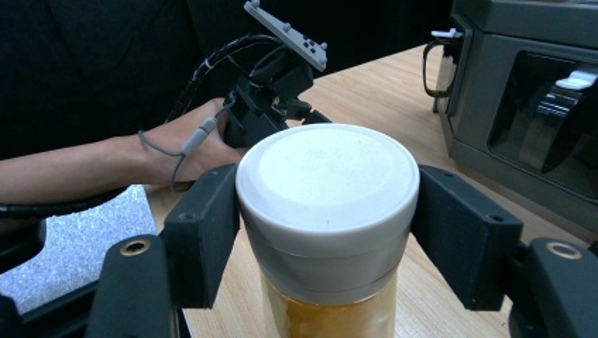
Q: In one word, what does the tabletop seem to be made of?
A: Wood
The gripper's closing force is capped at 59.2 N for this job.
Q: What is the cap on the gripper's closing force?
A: 59.2 N
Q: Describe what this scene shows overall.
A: Two black jaws are on either side of a container with a wide white lid and a brownish-amber lower part, above a light wooden surface. Behind it, a person's arm reaches in from the left, with a hand at a black device that has cables attached. A dark gray boxy appliance stands on the right.
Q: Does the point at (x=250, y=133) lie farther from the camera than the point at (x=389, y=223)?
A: Yes
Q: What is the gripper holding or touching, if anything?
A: It is gripping a container by its white lid.
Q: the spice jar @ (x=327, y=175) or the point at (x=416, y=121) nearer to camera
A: The spice jar @ (x=327, y=175)
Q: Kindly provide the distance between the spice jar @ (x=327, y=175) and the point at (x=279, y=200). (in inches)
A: 0.6 in
